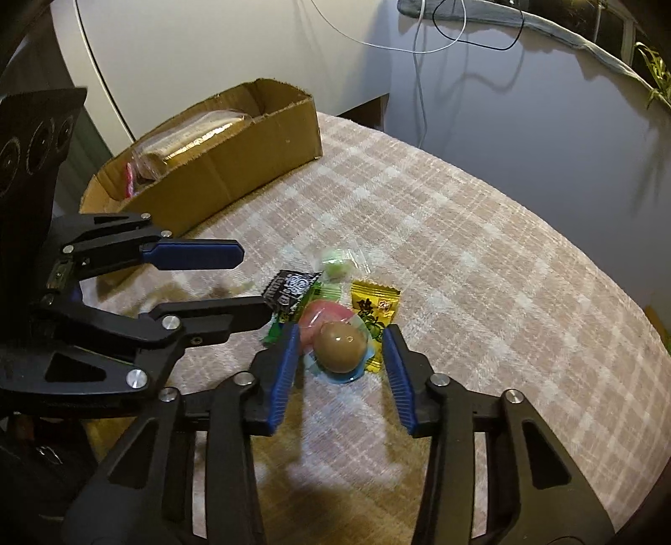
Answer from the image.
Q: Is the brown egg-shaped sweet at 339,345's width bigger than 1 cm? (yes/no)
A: yes
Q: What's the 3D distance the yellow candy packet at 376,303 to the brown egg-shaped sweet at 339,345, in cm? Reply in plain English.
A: The real-world distance between the yellow candy packet at 376,303 and the brown egg-shaped sweet at 339,345 is approximately 3.2 cm.
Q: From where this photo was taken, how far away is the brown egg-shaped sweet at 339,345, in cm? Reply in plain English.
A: From where the picture was taken, the brown egg-shaped sweet at 339,345 is about 12.4 cm away.
